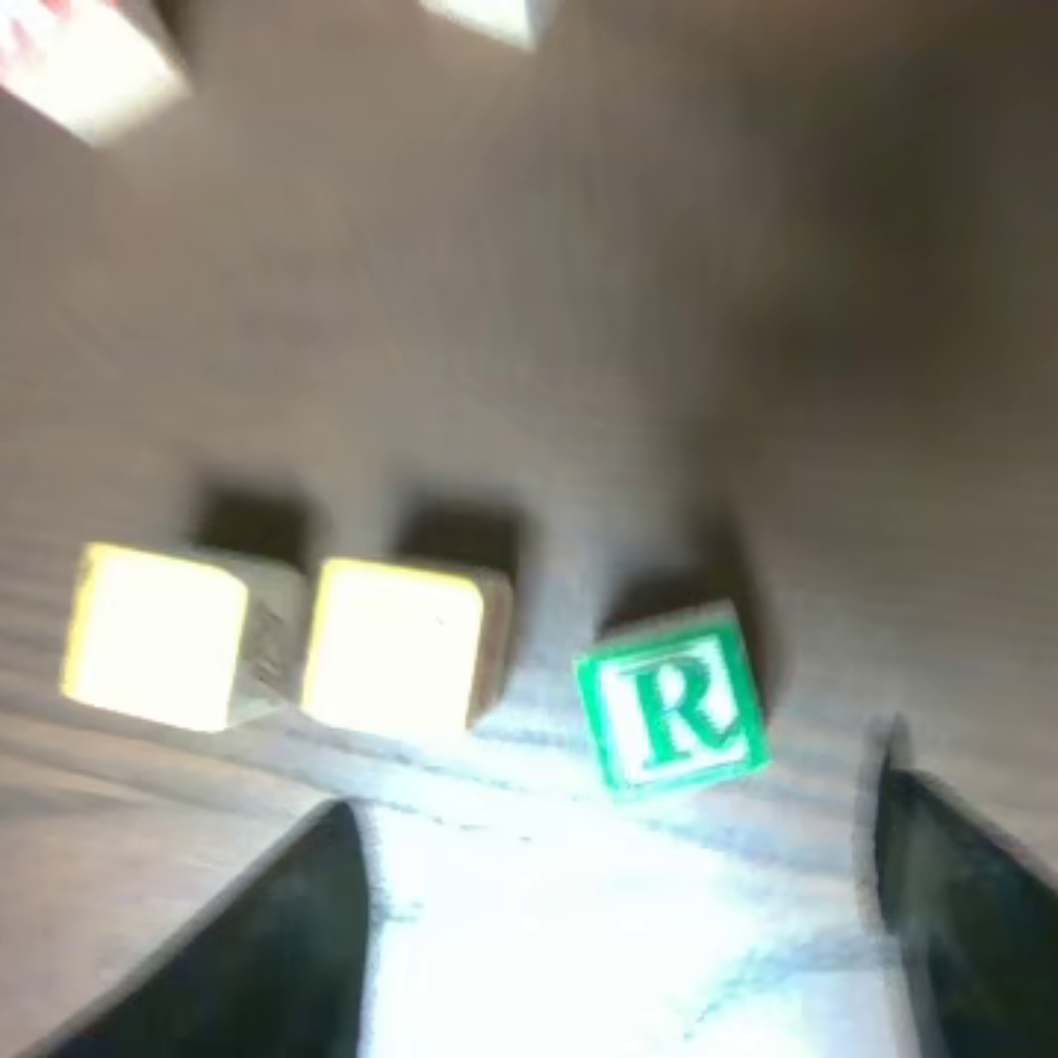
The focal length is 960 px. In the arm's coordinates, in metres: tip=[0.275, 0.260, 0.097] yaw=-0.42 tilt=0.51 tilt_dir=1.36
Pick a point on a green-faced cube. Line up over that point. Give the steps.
Green-faced cube: pixel (667, 691)
Where the gripper would land: (653, 754)
Offset right in the picture ≈ 0.002 m
Offset up in the picture ≈ 0.012 m
Picture right, in the arm's axes = (cos(yaw), sin(yaw)) = (cos(-0.42), sin(-0.42)) = (0.913, -0.408)
Picture up, in the arm's axes = (-sin(yaw), cos(yaw)) = (0.408, 0.913)
Move = offset right × picture right + offset up × picture up = 0.002 × (0.913, -0.408) + 0.012 × (0.408, 0.913) = (0.007, 0.010) m
Target = tip + move = (0.275, 0.260) + (0.007, 0.010) = (0.282, 0.270) m
Length of the move = √(0.007² + 0.010²) = 0.012 m
Lined up to begin with (within 0.02 m)? 0.012 < 0.02, so yes
